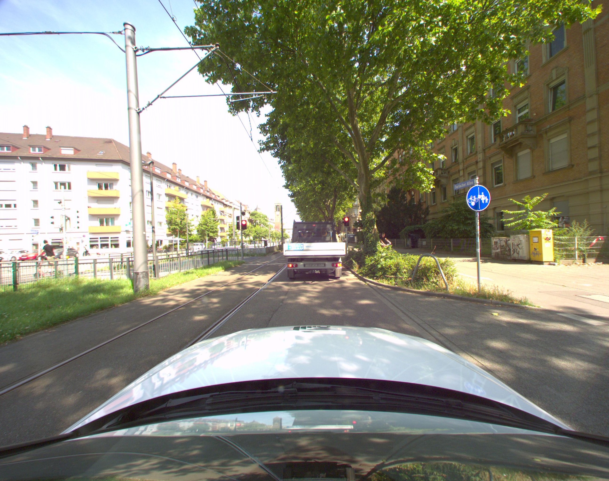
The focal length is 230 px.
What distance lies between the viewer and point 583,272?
23.2ft

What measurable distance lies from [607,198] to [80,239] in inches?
2241

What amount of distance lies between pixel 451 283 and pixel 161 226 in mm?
54483

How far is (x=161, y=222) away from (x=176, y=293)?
49.4 metres

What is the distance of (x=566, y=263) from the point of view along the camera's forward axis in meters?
8.63

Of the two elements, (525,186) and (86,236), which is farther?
(86,236)

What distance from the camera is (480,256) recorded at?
12.2m

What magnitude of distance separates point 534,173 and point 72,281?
83.6 ft

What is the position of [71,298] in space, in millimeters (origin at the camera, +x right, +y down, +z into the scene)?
(-6153, 1523, 5902)

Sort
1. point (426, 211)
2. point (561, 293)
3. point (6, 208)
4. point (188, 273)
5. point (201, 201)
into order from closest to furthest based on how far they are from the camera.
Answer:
1. point (561, 293)
2. point (188, 273)
3. point (426, 211)
4. point (6, 208)
5. point (201, 201)

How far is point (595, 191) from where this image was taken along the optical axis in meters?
12.0

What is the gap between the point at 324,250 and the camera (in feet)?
25.4

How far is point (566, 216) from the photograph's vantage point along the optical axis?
553 inches

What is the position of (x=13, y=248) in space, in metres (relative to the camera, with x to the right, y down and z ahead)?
(-45.17, 1.35, 34.86)

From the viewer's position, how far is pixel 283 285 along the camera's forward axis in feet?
24.8

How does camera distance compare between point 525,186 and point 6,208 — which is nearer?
point 525,186

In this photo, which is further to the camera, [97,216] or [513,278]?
[97,216]

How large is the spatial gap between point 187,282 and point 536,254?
13.5 m

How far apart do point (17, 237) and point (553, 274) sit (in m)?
59.1

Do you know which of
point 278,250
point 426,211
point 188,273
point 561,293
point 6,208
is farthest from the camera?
point 6,208

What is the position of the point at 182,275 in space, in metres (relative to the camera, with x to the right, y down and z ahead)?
(-5.19, 1.48, 9.38)

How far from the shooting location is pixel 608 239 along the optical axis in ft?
34.1

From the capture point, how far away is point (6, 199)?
114ft
